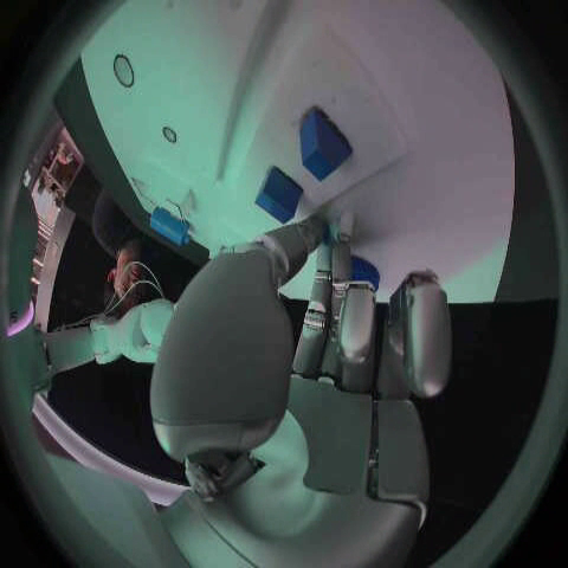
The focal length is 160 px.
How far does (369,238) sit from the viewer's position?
10.8 centimetres

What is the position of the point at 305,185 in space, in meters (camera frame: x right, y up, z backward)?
(0.012, 0.045, -0.084)

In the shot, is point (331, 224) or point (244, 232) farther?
point (244, 232)

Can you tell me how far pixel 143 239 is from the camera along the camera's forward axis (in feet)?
1.54

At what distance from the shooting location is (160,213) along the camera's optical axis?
0.19 m

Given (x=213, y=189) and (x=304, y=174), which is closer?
(x=304, y=174)

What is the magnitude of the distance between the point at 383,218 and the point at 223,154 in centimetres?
10.8

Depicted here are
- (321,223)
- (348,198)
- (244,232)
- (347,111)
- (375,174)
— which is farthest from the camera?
(244,232)

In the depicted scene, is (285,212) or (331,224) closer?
(285,212)

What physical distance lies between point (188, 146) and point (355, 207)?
116mm

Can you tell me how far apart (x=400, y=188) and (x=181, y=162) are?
15.1 cm

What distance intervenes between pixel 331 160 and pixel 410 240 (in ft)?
0.27

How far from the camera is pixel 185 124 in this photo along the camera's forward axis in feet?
0.21

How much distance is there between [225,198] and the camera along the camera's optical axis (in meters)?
0.13

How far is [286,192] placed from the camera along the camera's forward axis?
0.08 metres

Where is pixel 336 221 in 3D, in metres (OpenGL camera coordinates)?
(0.037, 0.036, -0.108)

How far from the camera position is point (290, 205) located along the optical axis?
0.273 ft

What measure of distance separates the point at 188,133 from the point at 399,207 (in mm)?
132

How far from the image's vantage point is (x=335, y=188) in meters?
0.08

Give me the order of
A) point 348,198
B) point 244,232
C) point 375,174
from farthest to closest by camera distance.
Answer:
point 244,232 → point 348,198 → point 375,174

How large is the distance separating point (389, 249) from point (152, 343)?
0.39 metres

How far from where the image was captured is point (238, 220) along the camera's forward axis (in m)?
0.16

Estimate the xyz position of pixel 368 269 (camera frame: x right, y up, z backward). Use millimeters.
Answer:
(75, 11, -132)
